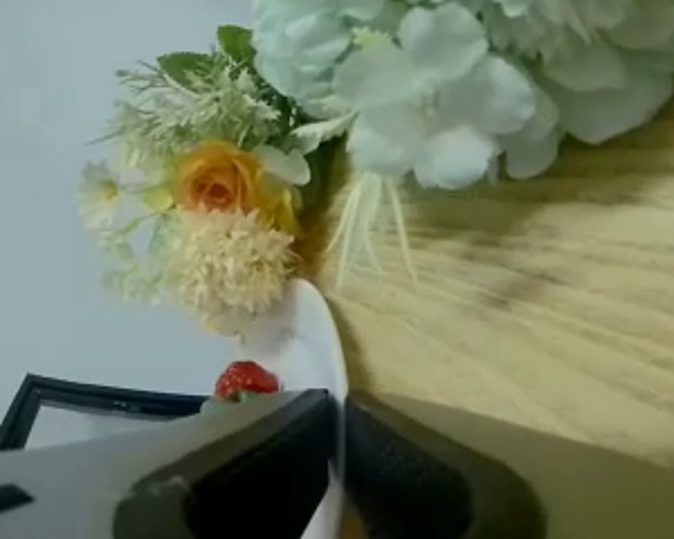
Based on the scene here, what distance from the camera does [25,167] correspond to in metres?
0.649

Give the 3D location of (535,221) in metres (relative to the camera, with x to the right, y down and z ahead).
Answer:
(0.049, -0.011, 0.076)

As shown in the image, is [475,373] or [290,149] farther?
[290,149]

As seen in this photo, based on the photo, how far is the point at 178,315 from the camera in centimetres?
78.2

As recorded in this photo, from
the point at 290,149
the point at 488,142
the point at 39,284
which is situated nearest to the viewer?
the point at 488,142

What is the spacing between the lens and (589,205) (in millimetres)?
65

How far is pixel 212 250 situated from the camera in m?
0.132

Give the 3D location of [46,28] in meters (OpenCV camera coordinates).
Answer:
(-0.931, -0.732, 0.708)

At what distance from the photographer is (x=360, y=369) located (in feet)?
0.432

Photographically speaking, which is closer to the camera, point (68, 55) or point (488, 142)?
point (488, 142)

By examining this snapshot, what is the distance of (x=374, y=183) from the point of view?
138 millimetres

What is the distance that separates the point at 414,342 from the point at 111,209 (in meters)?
0.136

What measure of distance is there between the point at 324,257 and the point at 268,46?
107 millimetres

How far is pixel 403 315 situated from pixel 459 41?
0.091 m

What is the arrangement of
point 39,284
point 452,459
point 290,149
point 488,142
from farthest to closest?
point 39,284
point 290,149
point 452,459
point 488,142

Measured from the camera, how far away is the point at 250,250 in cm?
13.6

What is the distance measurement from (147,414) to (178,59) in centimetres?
68.8

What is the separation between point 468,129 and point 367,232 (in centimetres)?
9.5

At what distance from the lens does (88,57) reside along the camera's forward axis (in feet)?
2.541

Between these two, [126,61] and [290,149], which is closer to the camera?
[290,149]

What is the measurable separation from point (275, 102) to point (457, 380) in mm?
128

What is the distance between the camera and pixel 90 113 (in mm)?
760

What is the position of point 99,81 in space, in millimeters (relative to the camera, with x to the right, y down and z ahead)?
(-706, -535, 786)
